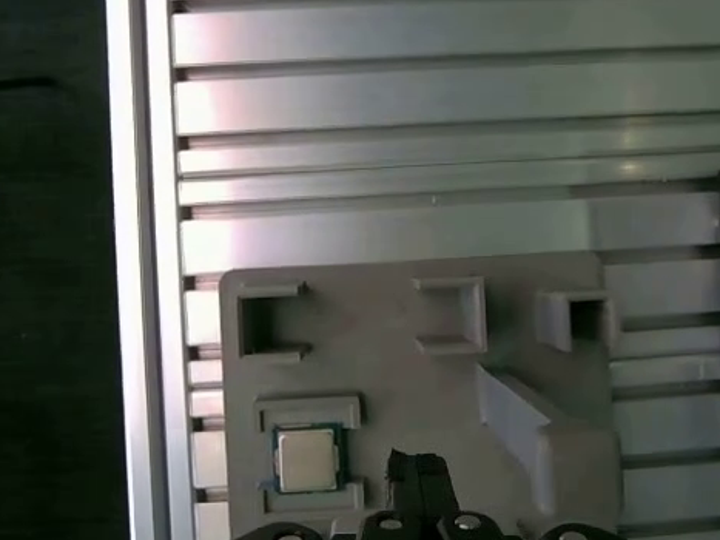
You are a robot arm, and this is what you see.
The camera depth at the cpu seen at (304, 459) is 33.1 centimeters.
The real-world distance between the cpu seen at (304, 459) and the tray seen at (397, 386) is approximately 6.3 centimeters.
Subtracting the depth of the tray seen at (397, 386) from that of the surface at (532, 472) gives -12.9 centimeters.
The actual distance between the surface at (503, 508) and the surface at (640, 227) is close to 18.0 centimeters.
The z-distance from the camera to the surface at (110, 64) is 34.9 centimeters.
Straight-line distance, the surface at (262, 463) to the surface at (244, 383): 4.5 centimeters.
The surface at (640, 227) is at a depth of 35.0 centimeters.
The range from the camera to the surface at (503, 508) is 34.6 centimeters.
